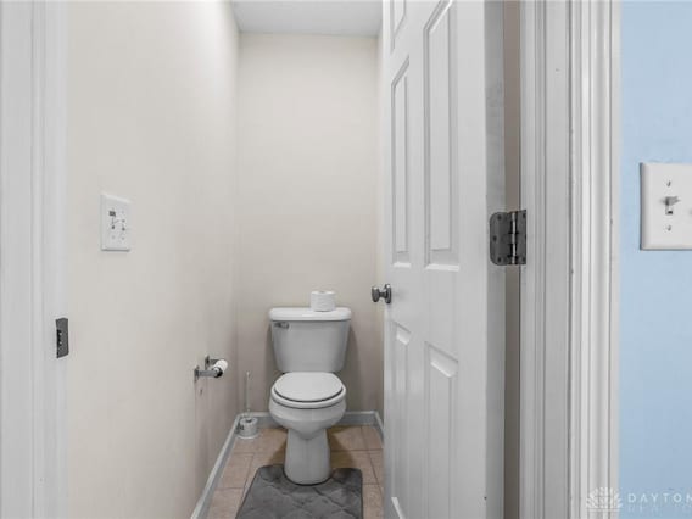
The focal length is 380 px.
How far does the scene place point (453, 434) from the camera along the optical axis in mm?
779

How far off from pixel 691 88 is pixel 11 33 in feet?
3.10

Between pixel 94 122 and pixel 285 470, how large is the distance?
159 cm

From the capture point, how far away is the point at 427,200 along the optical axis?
910mm

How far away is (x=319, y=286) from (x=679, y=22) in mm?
1881

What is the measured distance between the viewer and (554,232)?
53cm

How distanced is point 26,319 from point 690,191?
931 mm

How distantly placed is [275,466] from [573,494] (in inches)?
62.4

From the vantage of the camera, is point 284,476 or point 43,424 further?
point 284,476

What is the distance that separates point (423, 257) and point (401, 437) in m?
0.56

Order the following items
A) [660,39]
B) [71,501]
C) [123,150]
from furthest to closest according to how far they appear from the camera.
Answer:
[123,150]
[71,501]
[660,39]

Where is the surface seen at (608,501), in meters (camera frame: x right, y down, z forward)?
(0.35, 0.32, 0.51)

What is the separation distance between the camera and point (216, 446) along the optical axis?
5.43 ft

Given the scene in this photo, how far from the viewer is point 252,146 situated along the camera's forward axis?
2210 millimetres

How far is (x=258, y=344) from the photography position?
7.26 feet

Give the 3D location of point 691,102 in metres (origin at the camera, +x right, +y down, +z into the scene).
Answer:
(0.47, -0.21, 0.53)

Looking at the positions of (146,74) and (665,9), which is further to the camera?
(146,74)

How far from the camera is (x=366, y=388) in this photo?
2.28m

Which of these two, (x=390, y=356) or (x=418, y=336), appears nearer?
(x=418, y=336)

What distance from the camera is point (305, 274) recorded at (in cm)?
224

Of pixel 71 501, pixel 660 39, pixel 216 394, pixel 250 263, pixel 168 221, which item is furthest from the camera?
pixel 250 263

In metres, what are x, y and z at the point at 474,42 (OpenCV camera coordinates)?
(0.22, -0.37, 0.66)

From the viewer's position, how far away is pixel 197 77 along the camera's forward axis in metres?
1.40
